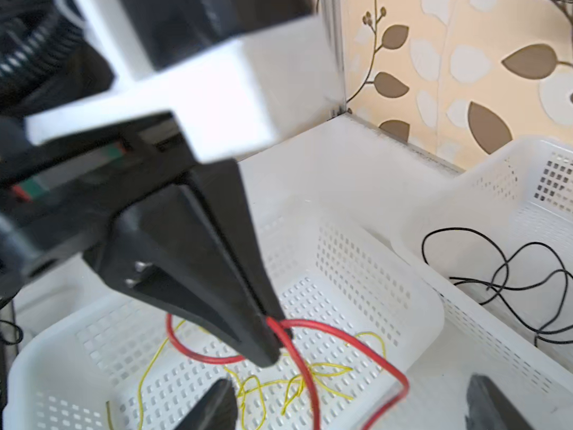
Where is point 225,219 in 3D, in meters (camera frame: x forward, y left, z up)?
(0.141, 0.021, -0.001)

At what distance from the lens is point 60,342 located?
1.337 feet

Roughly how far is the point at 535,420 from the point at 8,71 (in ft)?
1.52

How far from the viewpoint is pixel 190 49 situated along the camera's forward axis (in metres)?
0.07

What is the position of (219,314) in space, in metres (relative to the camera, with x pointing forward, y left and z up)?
(0.147, 0.024, -0.035)

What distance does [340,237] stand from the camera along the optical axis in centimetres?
44.9

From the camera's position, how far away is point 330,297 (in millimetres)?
489

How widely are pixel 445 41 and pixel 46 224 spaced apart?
663 mm

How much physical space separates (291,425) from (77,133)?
0.35 m

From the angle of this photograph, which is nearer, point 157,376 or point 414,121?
point 157,376

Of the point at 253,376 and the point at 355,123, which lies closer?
the point at 253,376

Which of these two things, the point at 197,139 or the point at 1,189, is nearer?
the point at 197,139

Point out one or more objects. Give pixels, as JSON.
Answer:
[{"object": "red cable", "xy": [313, 414]}, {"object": "black cable", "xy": [541, 292]}]

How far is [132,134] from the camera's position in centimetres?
13.2

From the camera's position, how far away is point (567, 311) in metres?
0.40

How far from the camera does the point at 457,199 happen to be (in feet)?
1.51

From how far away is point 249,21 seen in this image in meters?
0.07

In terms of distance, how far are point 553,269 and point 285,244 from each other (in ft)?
1.23
